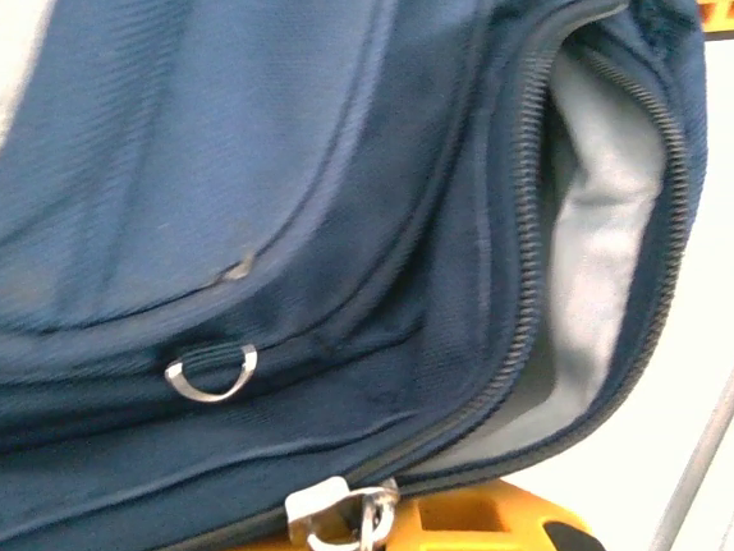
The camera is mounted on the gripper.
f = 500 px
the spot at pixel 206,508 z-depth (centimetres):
6.1
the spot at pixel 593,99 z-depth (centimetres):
8.9
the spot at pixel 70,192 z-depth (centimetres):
7.4
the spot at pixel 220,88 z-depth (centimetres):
8.3
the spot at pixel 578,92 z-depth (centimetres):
9.0
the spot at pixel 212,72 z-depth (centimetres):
8.2
